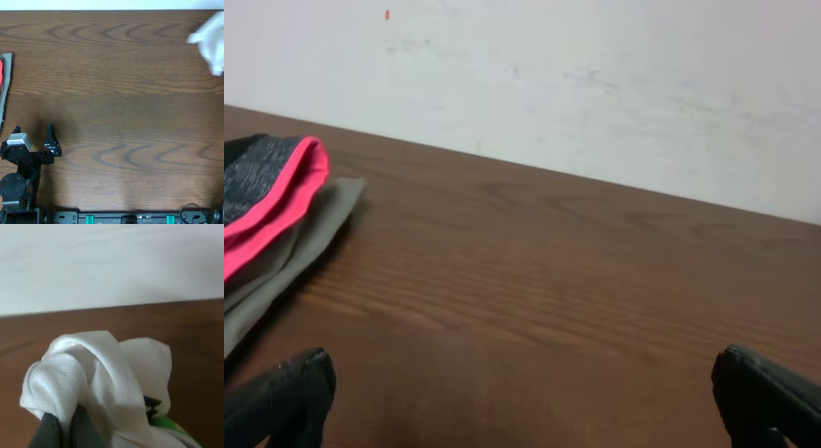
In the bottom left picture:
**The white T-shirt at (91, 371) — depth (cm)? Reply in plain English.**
In this image, the depth of the white T-shirt at (91, 371) is roughly 10.7 cm.

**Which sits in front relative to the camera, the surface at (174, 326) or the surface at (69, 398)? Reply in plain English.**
Measured from the camera, the closer of the surface at (174, 326) and the surface at (69, 398) is the surface at (69, 398).

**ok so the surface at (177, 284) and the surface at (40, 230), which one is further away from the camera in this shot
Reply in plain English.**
Looking at the surface at (177, 284) and the surface at (40, 230), the one further back is the surface at (177, 284).

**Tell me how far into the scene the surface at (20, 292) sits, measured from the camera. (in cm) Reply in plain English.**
Looking through the camera, the surface at (20, 292) is about 41.8 cm away.

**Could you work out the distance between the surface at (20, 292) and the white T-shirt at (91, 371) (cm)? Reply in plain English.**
The vector from the surface at (20, 292) to the white T-shirt at (91, 371) has a length of 36.0 cm.

